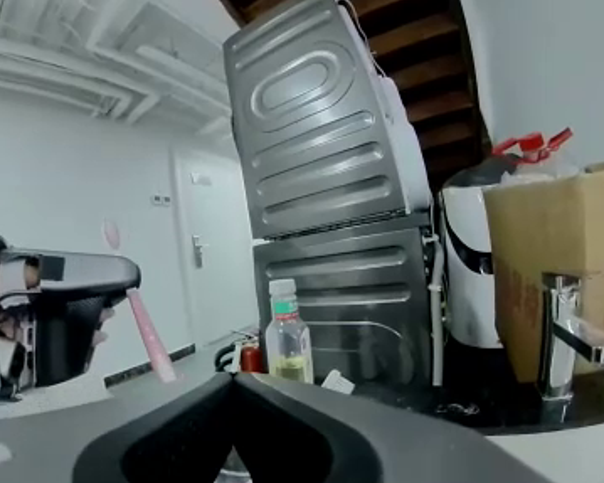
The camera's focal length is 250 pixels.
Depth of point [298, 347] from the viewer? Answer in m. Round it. About 0.37 m
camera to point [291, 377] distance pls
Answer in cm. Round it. About 37 cm
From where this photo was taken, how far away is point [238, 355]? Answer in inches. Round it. About 41 in
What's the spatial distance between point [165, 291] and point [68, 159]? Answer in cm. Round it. About 137 cm
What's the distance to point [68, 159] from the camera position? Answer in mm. About 1331 mm
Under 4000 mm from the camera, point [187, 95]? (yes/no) Yes
